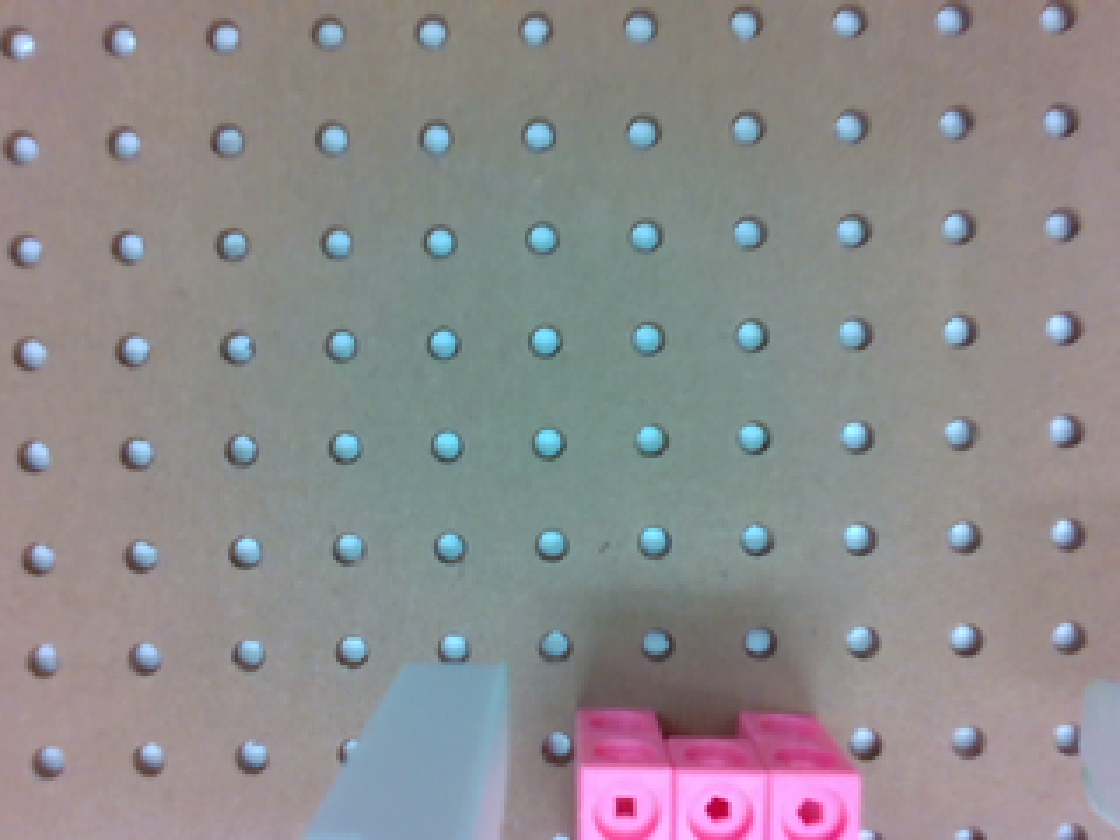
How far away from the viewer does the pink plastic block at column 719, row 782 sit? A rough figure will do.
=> 23 cm
